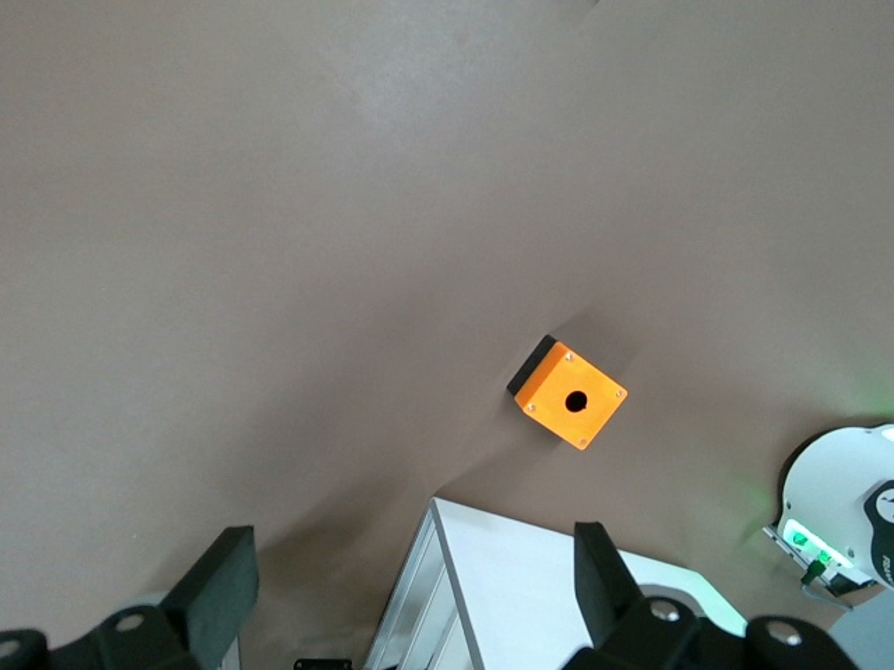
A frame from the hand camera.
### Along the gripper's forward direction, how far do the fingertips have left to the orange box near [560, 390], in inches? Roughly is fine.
13 inches

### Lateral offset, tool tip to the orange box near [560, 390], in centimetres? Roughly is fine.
right 12 centimetres

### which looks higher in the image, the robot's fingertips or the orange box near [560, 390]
the orange box near [560, 390]

